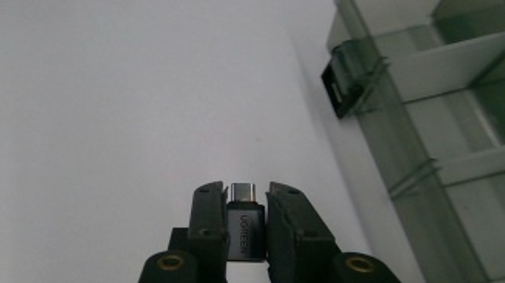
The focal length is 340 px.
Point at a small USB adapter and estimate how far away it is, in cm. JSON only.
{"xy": [245, 211], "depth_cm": 9.1}
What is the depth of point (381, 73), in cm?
14.1
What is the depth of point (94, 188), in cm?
18.0
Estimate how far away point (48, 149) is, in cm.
19.0
